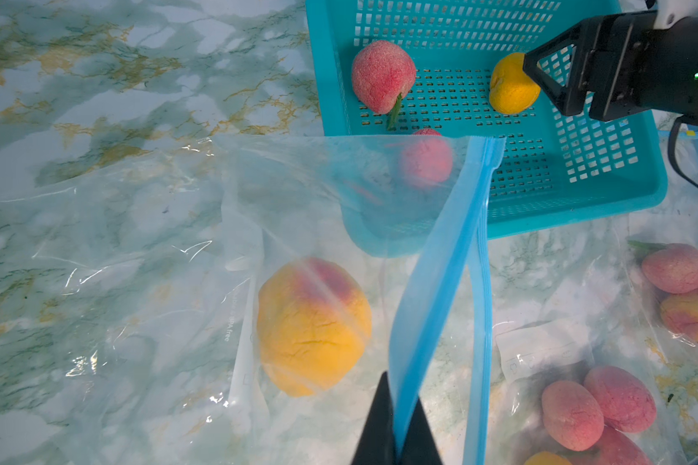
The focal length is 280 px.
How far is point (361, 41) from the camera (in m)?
0.326
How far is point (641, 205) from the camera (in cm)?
29.4
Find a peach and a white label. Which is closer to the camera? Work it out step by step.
Peach: at (572, 414), depth: about 30.0 cm
White label: at (547, 345), depth: about 35.9 cm
Comparison: 30.0 < 35.9
Closer: peach
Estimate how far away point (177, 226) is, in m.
0.271
